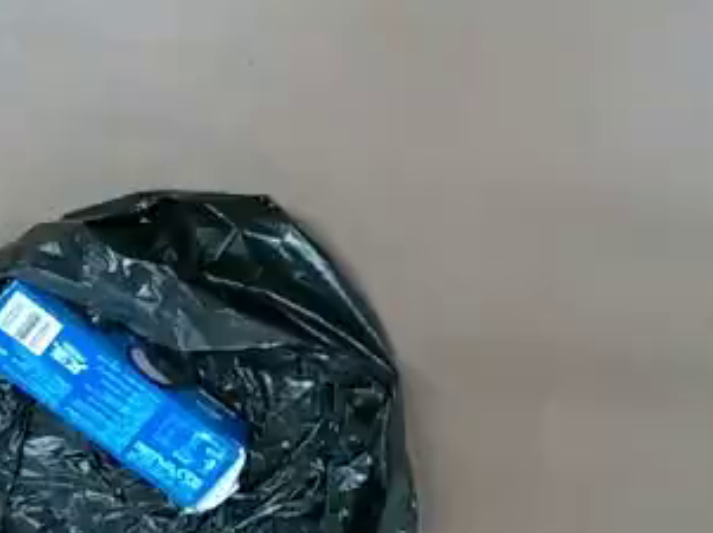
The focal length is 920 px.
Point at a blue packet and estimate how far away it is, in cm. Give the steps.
Position in the image: (181, 439)
Edges: (85, 432), (142, 355)
Apparent span = √((142 - 85)² + (432 - 355)²) = 96 px
Physical span ≈ 5.8 cm
Distance from the camera = focal length · physical span / apparent span = 920 · 5.8 / 96 = 55.6 cm
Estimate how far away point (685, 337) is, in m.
0.62
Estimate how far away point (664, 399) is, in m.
0.64
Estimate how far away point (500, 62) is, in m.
0.58
